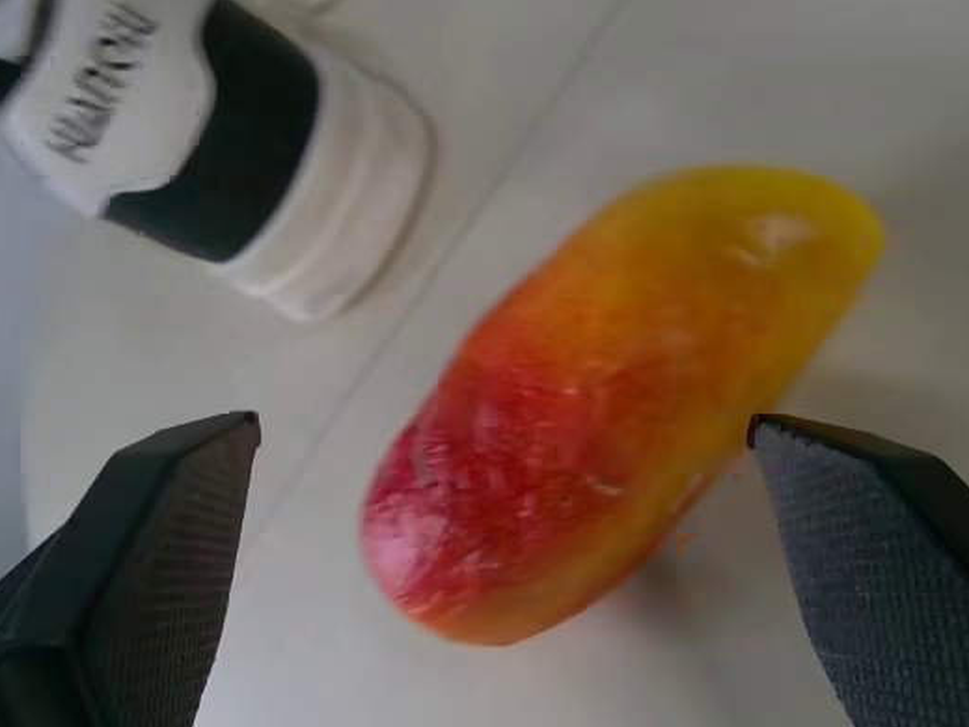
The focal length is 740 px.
The real-world width of the mango at <615, 394> is close to 4.7 cm.
Measured from the camera, the mango at <615, 394> is 11.4 cm away.
Based on the photo, the length of the mango at <615, 394> is estimated at 10.2 cm.
